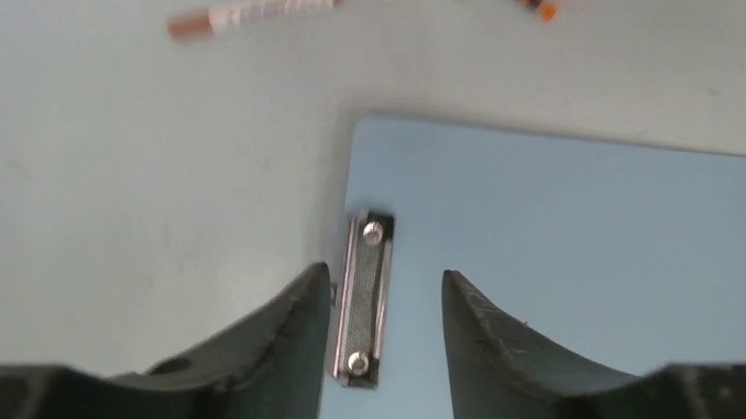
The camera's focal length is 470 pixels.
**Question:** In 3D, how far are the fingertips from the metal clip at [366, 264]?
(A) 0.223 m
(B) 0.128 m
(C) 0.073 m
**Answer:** B

